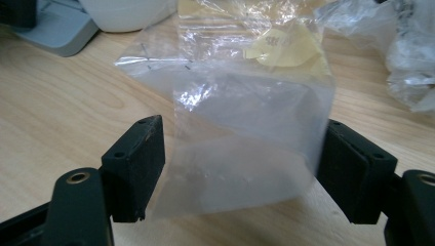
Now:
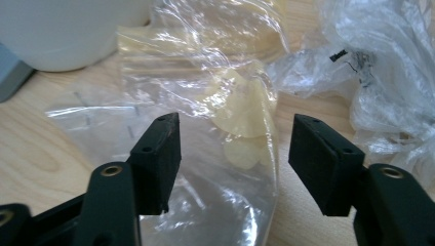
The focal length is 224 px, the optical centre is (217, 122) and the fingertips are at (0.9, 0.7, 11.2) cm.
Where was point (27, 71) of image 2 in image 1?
[94, 30]
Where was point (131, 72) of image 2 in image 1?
[187, 30]
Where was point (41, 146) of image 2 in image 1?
[108, 88]
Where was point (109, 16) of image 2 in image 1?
out of view
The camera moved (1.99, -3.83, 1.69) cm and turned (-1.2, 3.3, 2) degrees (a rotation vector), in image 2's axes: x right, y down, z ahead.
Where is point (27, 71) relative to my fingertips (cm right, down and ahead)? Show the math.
In image 1: (94, 30)
Lens distortion: small
Without the rotation = (94, 30) rotated by (1.2, -3.3, -2) degrees = (72, 26)
Parallax in x = 72 - 27 = 45 px
Pixels from centre = 72 - 217 = -145 px
Depth = (focal length · move right - pixels from centre · move ahead) / parallax = (224 · 1.99 - (-145) · 1.69) / 45 = (445.76 - (-245.05)) / 45 = 690.81 / 45 = 15.4 cm
Right of the camera ≈ -13.2 cm
Down from the camera ≈ -3.6 cm
From the fingertips = (right, down, depth) - fingertips = (-13.2, -3.6, 15.4) - (0.9, 0.7, 11.2) = (-14.1, -4.3, 4.2) cm
Would the fingertips close on that exact spot? no
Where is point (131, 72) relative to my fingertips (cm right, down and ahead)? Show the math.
In image 1: (187, 30)
Lens distortion: small
Without the rotation = (187, 30) rotated by (1.2, -3.3, -2) degrees = (170, 25)
Parallax in y = 25 - 72 = -47 px
Pixels from centre = 25 - 122 = -97 px
Depth = (focal length · move down - pixels from centre · move ahead) / parallax = (224 · (-3.83) - (-97) · 1.69) / (-47) = (-857.92 - (-163.93)) / (-47) = -693.99 / (-47) = 14.8 cm
Right of the camera = (x - centre x) · depth / focal length = (131 - 217) · 14.8 / 224 = -5.7 cm
Down from the camera = (y - centre y) · depth / focal length = (72 - 122) · 14.8 / 224 = -3.3 cm
From the fingertips = (right, down, depth) - fingertips = (-5.7, -3.3, 14.8) - (0.9, 0.7, 11.2) = (-6.6, -4.0, 3.6) cm
Would the fingertips close on that exact spot? no
